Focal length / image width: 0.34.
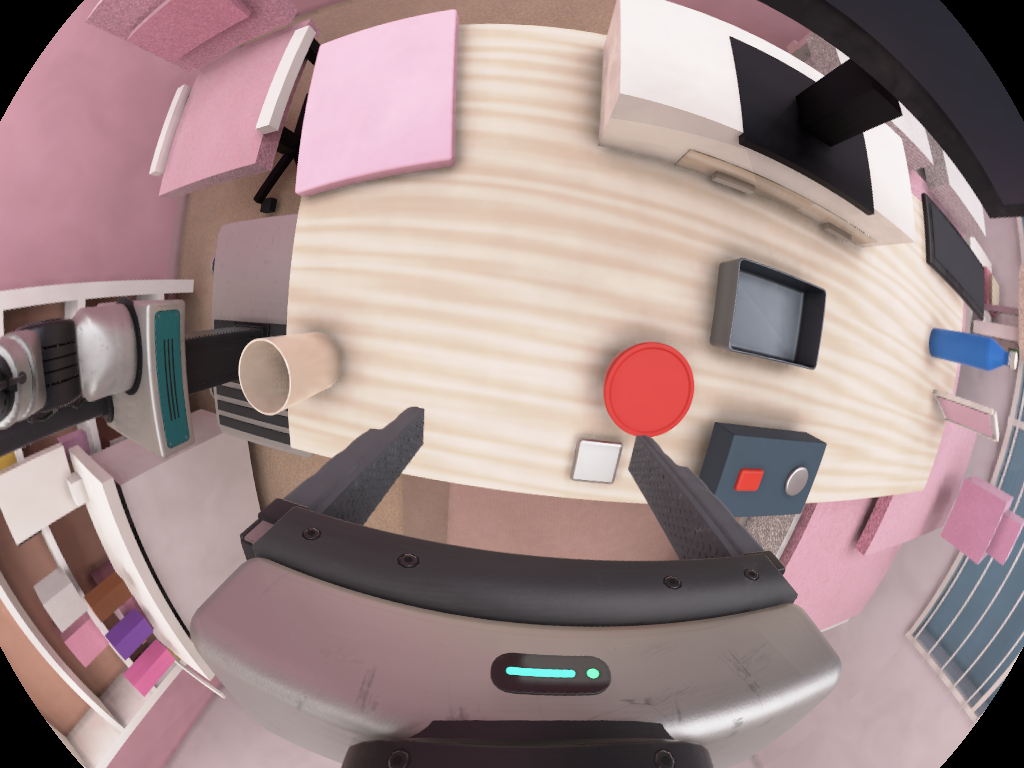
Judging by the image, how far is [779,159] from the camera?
0.23 m

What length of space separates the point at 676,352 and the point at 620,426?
0.10m

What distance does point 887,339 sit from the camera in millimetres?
356

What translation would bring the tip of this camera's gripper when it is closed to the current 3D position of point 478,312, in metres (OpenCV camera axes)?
(-0.049, -0.117, 0.189)

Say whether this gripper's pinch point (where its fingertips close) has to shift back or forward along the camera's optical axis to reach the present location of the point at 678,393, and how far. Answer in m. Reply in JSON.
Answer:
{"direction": "forward", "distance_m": 0.143}

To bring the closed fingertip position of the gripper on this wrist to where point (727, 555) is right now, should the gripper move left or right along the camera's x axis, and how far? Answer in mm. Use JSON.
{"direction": "right", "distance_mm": 60}

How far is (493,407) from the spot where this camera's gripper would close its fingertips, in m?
0.21

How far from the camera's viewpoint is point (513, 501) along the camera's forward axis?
1306 millimetres

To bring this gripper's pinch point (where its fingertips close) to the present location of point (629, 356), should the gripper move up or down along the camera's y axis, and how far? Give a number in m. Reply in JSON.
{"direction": "up", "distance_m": 0.063}

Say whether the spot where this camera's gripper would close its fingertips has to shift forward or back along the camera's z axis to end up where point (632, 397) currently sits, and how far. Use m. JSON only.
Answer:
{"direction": "forward", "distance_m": 0.146}

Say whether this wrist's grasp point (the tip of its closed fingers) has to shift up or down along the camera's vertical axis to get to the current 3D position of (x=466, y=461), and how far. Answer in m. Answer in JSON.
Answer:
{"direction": "down", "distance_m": 0.065}

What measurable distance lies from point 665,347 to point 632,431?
97 mm

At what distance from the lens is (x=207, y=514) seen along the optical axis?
0.96m

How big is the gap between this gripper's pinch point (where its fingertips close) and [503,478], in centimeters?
24.9

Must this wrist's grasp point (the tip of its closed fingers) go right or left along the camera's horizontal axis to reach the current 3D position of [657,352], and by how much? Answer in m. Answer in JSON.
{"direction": "right", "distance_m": 0.142}

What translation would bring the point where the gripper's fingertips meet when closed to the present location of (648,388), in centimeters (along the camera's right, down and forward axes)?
(13.4, -2.9, 14.3)

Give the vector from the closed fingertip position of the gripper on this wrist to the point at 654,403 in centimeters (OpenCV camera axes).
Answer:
(14.3, -1.3, 14.6)

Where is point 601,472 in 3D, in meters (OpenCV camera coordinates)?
(0.112, 0.111, 0.416)

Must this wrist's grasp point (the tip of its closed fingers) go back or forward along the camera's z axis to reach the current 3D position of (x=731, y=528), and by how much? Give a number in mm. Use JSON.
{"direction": "back", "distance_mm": 104}

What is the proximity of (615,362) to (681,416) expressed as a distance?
0.10 m
